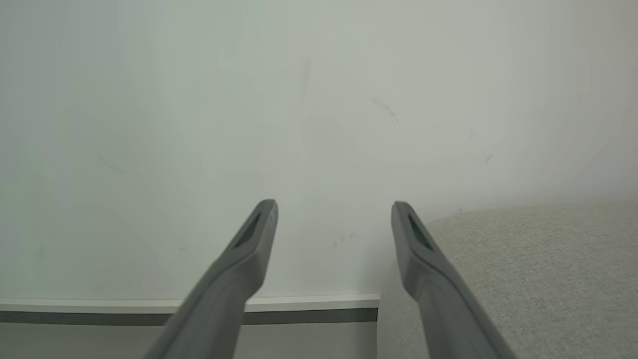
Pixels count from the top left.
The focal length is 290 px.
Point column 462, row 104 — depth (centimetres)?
38.8
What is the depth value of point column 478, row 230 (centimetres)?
28.0
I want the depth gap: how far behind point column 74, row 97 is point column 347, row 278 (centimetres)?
12.2
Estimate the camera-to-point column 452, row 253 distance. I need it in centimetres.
26.7
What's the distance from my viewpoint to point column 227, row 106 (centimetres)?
41.0
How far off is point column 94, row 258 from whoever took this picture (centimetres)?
54.2
